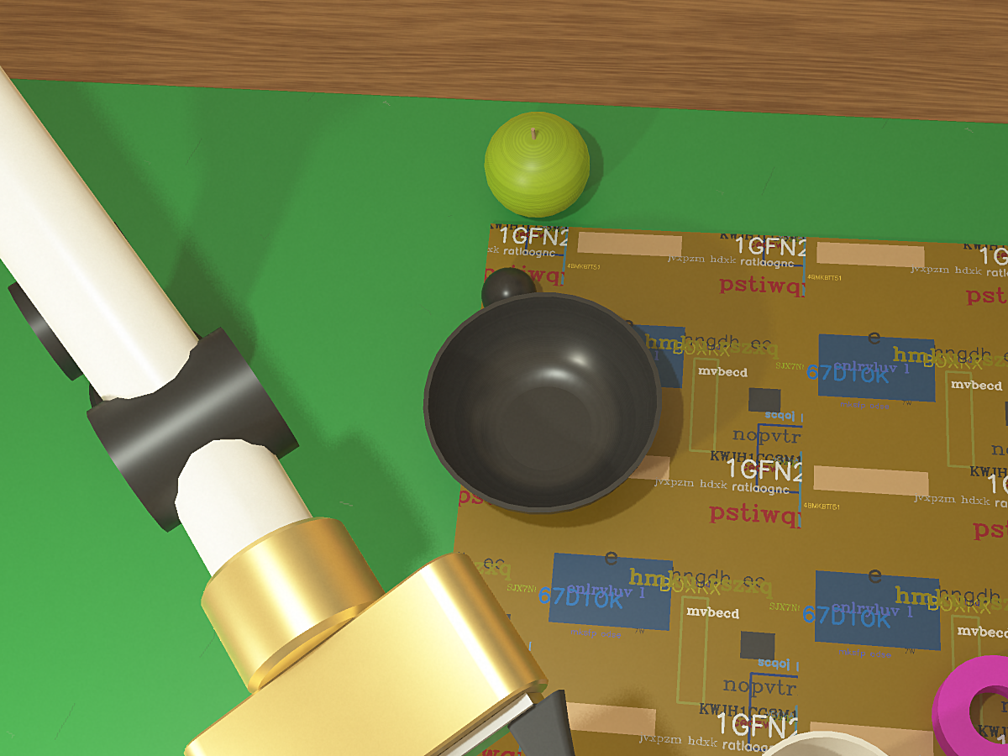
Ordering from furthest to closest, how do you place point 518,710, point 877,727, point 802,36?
point 802,36, point 877,727, point 518,710

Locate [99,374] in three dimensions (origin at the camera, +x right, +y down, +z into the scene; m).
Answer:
(-0.171, -0.002, 0.627)

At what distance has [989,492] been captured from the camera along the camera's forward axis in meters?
0.881

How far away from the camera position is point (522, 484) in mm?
900

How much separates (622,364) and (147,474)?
1.223 ft

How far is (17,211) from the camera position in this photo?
62.1cm

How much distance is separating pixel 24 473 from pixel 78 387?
6.5 centimetres

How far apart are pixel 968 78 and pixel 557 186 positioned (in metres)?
1.001

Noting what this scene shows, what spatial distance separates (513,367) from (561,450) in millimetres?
62

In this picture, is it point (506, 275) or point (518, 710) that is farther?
point (506, 275)

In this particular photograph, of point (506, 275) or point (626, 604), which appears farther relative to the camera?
point (506, 275)

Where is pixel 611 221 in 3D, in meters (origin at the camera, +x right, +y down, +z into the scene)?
(0.071, -0.104, 0.980)

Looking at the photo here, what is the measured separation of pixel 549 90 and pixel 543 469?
984 mm

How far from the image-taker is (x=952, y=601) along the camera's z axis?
2.810ft

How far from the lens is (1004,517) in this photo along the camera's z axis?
0.874 meters

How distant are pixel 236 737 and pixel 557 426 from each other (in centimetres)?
37.3

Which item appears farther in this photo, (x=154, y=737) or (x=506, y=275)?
(x=506, y=275)

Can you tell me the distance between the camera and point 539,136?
934mm

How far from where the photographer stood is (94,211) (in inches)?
25.03

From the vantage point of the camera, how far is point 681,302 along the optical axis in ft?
3.112

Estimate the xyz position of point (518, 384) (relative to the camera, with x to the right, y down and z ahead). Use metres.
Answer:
(0.009, 0.004, 0.930)

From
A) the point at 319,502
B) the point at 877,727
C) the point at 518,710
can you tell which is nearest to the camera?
the point at 518,710

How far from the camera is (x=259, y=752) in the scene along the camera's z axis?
23.02 inches
